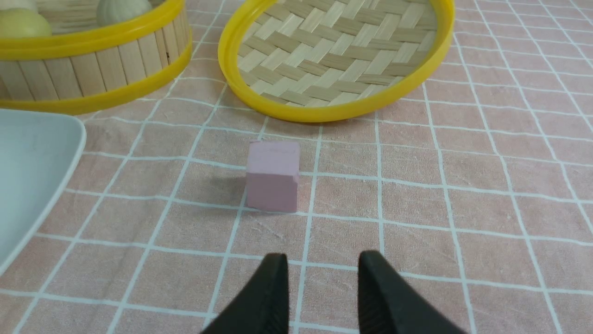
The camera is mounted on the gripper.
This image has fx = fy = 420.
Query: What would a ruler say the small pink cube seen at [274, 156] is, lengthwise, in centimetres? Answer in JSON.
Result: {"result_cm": 4.7}
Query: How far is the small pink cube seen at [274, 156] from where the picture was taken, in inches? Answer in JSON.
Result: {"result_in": 10.8}
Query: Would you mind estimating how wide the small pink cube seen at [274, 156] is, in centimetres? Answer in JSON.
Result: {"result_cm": 3.3}
